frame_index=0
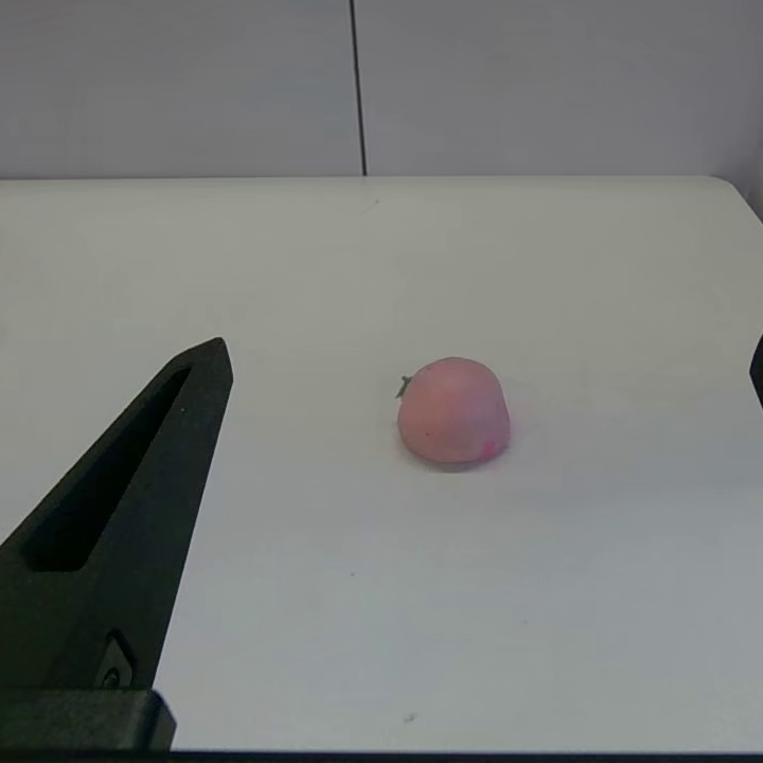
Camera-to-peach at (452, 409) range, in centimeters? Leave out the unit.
34.5
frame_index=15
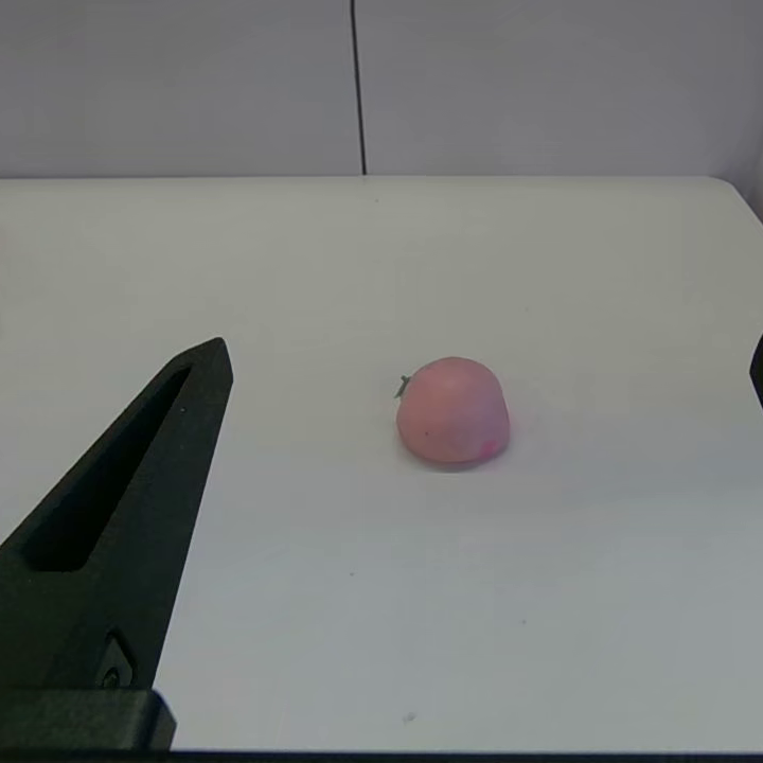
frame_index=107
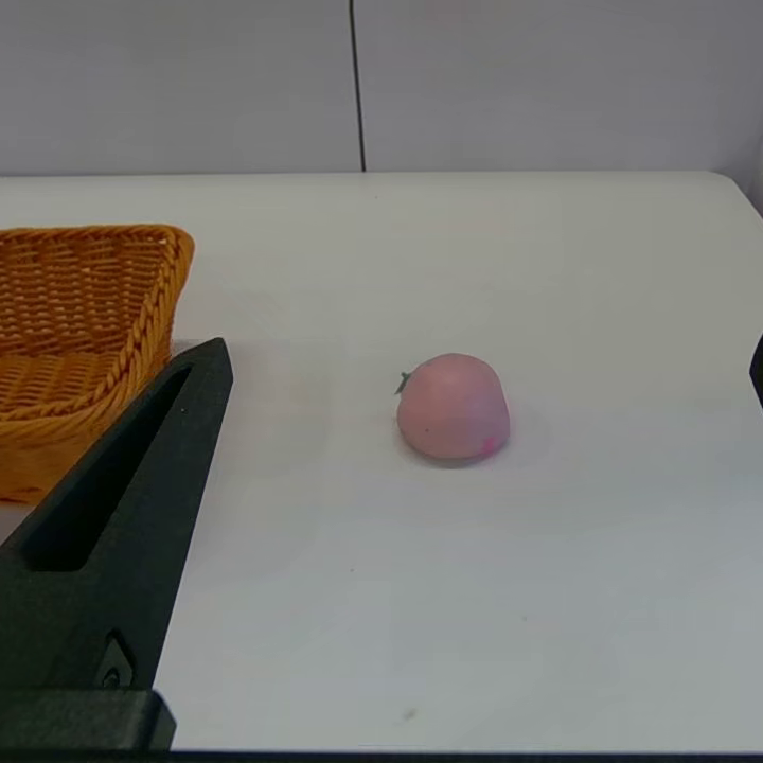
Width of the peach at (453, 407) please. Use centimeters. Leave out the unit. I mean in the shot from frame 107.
5.8
